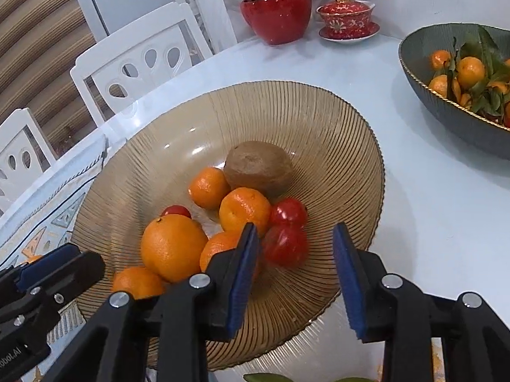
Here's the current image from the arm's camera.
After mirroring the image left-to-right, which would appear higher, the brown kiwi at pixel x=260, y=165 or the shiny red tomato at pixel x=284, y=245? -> the brown kiwi
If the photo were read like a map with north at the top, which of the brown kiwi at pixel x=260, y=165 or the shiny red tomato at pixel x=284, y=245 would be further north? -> the brown kiwi
